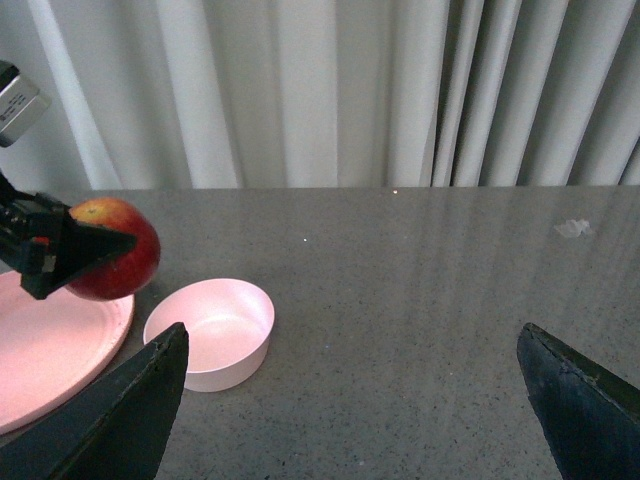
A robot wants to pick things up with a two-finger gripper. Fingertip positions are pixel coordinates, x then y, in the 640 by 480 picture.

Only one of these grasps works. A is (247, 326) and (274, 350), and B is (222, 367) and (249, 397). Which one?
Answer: B

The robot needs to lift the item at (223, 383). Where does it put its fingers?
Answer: [[229, 361], [246, 403]]

